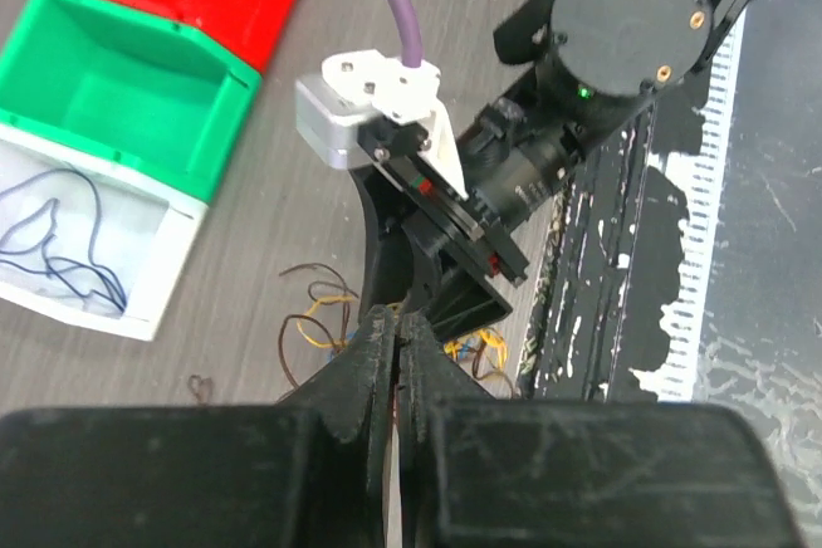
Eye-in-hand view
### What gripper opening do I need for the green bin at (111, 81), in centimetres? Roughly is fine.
About 12 centimetres.

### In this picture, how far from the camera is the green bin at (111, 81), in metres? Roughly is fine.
About 0.50 metres.

